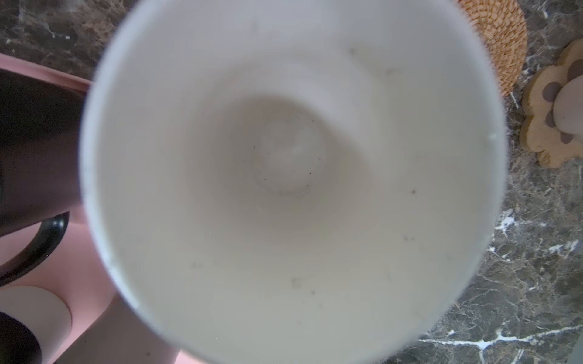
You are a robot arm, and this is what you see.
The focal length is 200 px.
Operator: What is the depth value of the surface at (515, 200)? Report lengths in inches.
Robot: About 9.5 in from the camera.
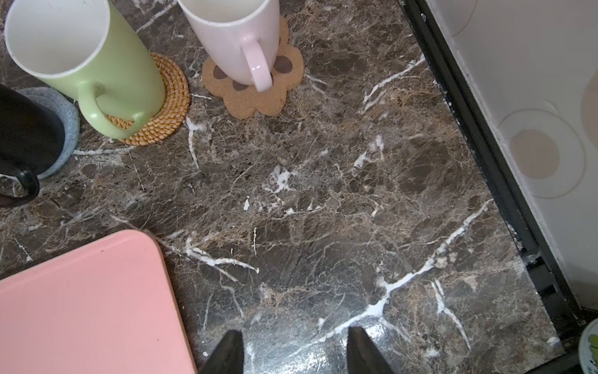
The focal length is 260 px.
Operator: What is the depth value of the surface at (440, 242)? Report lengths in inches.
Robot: About 10.9 in from the camera.
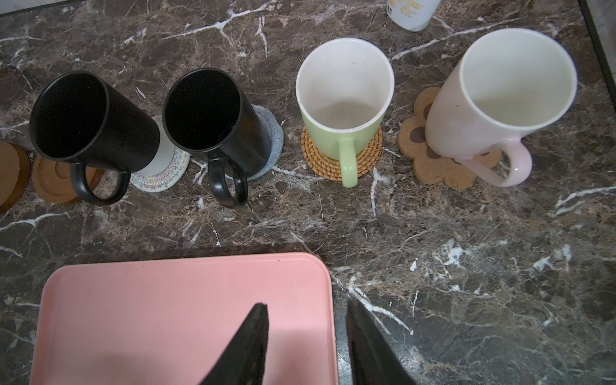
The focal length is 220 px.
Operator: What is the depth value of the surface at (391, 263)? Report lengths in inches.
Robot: About 10.1 in from the camera.
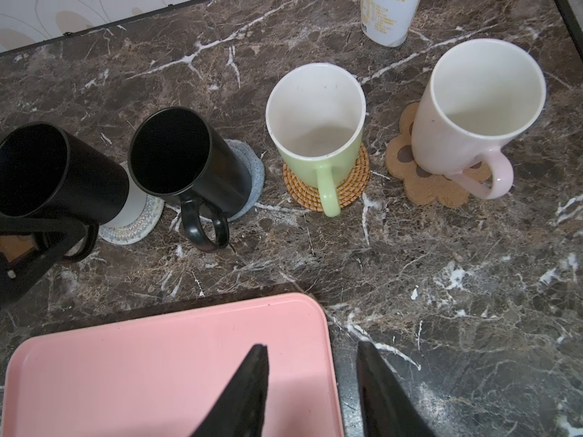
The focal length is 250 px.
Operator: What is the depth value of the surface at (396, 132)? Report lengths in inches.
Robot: About 11.6 in from the camera.
